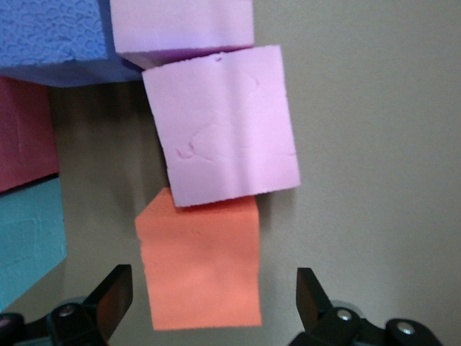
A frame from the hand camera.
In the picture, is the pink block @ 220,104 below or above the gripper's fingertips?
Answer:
Above
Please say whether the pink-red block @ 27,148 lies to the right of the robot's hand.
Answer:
No
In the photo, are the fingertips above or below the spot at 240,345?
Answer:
Above
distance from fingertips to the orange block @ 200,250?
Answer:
About 4.4 centimetres
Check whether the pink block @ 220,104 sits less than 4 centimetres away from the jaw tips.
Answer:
No
